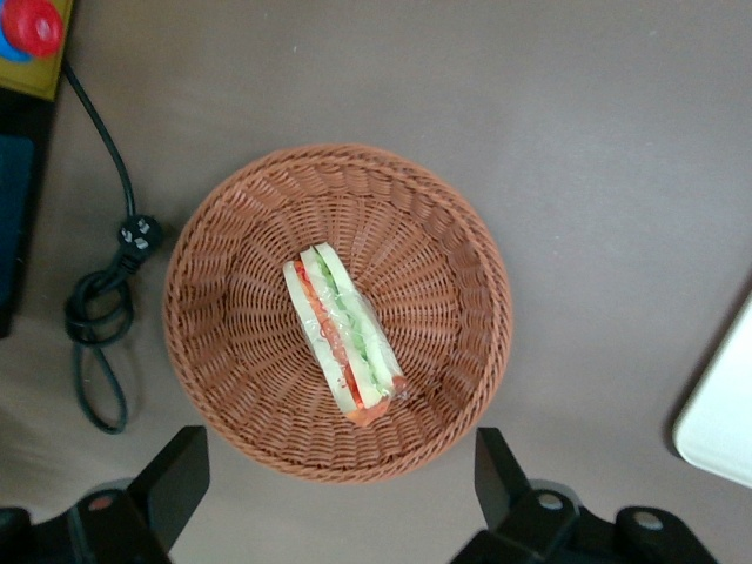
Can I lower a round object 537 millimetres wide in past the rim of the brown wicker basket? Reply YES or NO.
NO.
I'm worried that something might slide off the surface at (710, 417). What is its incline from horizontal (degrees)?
1
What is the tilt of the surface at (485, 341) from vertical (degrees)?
22
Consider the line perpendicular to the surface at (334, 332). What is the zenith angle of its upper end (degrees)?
41
